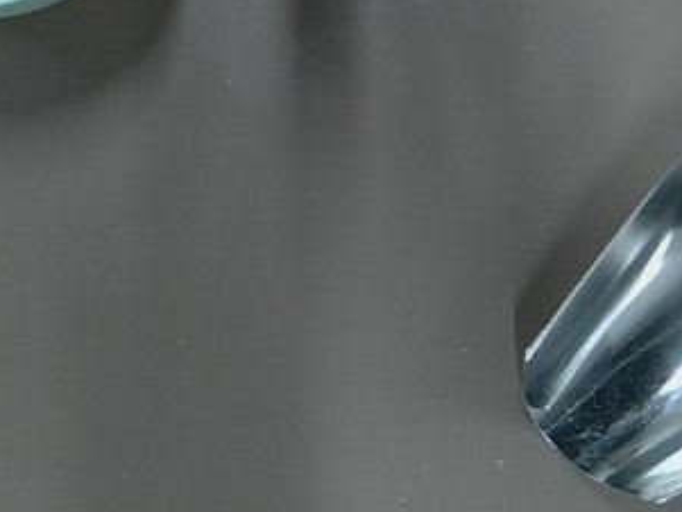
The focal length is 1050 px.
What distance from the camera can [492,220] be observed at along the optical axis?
393 millimetres

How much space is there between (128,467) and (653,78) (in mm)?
245

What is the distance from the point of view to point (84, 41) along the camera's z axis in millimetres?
405

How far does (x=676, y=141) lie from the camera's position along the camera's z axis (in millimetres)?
394

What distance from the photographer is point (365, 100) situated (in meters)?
0.399

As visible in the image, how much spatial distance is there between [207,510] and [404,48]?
0.620ft

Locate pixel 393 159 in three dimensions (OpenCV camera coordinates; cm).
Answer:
(2.0, -3.6, 39.6)

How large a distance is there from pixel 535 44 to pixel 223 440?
0.622ft

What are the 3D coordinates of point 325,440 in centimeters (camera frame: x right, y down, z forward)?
(-0.6, 6.9, 38.8)

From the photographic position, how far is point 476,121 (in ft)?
1.302

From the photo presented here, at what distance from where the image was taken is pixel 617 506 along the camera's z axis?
38.2 centimetres

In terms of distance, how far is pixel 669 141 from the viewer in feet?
1.293

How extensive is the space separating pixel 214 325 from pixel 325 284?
0.146 ft

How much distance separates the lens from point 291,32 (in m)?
0.402

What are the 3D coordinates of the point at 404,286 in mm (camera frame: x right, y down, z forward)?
(24, 11, 392)

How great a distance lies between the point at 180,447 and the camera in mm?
389

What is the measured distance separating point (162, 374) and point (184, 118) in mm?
98

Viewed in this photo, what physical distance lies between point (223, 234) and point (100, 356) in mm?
66
